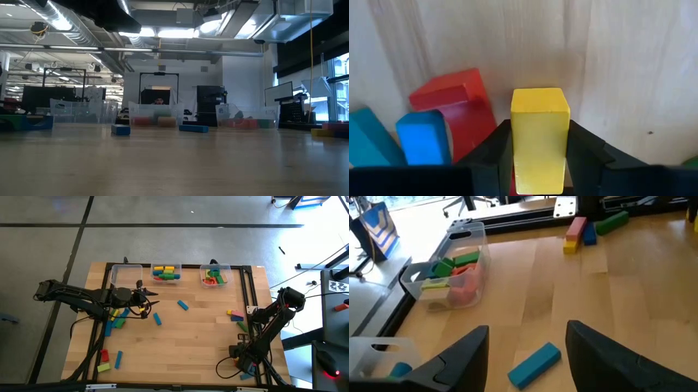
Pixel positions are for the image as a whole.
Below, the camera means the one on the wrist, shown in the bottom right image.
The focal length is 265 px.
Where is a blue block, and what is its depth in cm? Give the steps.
Position in the image: (534, 365)
Edge pixels: (512, 384), (557, 347)
Apparent size = sqrt((557 - 512)**2 + (384 - 347)**2) = 58 px
Real size ~ 7.9 cm
Depth = focal length * real size / apparent size = 265 * 7.9 / 58 = 36.1 cm
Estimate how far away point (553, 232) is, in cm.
62.4
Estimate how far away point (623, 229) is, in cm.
55.7
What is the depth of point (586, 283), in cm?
46.4
